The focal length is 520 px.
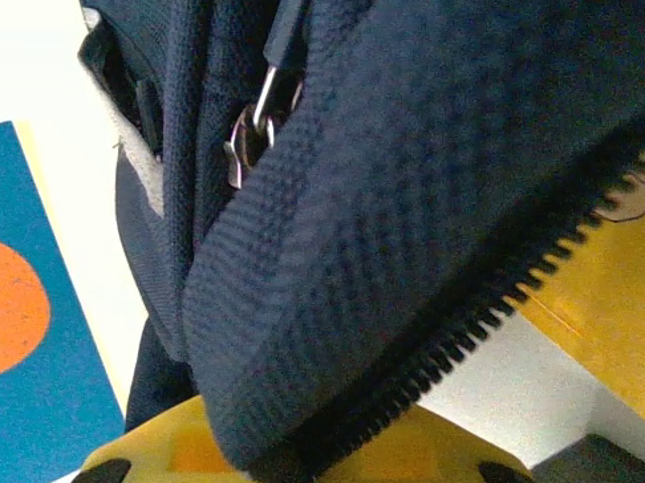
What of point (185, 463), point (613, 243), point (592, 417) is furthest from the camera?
point (592, 417)

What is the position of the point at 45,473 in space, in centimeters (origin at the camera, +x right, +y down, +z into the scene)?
(-32.0, 26.8, 59.7)

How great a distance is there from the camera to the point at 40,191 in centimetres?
58.3

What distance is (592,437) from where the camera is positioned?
0.14 meters

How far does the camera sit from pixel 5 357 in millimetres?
574

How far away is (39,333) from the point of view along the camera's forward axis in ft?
1.93

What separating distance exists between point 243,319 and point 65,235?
61.0cm

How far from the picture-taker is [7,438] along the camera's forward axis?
57.8 cm

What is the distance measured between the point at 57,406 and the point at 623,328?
0.64 metres

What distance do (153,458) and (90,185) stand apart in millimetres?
605

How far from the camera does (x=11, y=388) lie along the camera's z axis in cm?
57.8

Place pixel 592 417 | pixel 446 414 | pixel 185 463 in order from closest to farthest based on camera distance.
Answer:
pixel 185 463, pixel 592 417, pixel 446 414

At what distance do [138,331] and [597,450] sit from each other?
58.5 cm

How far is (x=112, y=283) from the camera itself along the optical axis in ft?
2.04

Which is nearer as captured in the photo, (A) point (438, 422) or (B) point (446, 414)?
(A) point (438, 422)

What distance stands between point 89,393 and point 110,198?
234 mm

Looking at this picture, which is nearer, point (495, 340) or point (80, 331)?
point (495, 340)

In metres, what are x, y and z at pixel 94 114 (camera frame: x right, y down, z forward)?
(-0.272, -0.152, 0.602)

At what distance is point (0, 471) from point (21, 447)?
0.03 m

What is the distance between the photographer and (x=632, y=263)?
0.10 meters

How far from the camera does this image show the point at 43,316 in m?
0.59

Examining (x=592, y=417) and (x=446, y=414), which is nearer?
(x=592, y=417)

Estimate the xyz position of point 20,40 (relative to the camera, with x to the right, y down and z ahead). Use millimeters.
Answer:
(-347, -231, 566)
